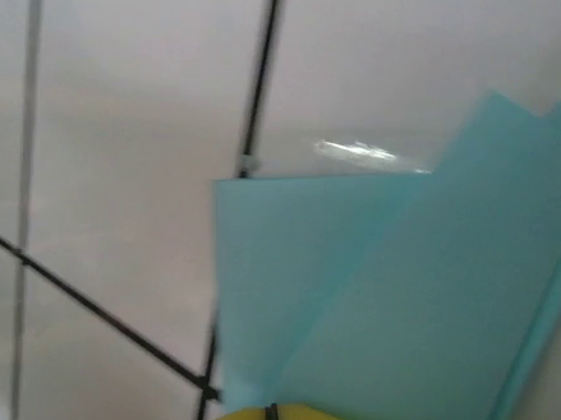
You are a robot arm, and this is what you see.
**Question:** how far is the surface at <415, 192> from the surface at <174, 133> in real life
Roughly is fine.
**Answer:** 6 centimeters

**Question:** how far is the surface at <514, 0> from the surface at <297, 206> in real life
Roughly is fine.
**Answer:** 5 centimeters

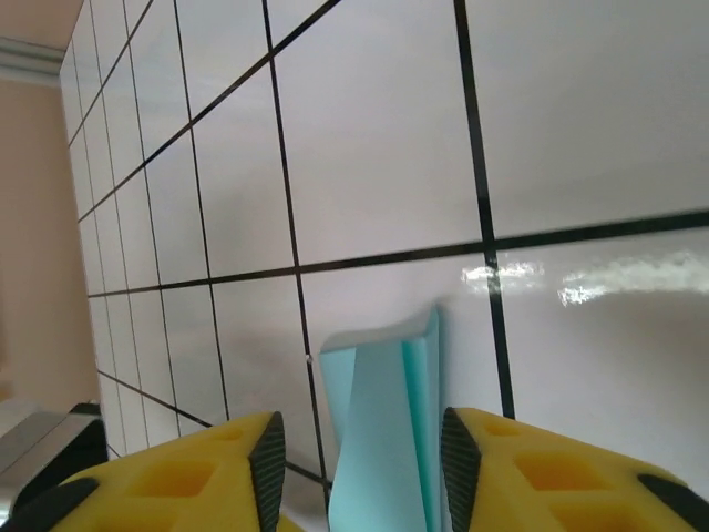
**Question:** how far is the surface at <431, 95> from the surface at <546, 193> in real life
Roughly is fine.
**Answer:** 5 centimeters

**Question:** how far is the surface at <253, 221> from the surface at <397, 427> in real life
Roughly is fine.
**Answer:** 13 centimeters

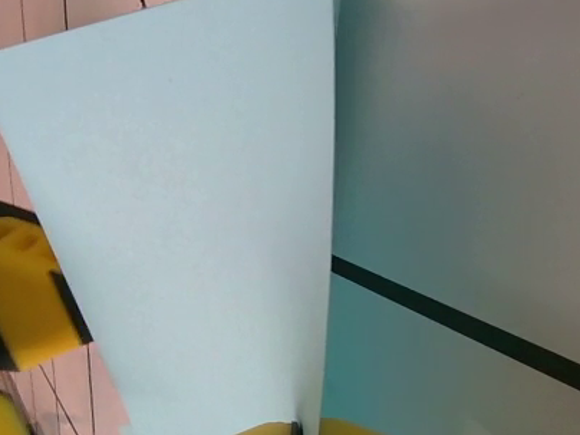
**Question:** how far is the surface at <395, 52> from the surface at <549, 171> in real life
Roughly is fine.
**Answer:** 4 centimeters

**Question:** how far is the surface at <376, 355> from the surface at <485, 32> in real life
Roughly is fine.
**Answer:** 7 centimeters

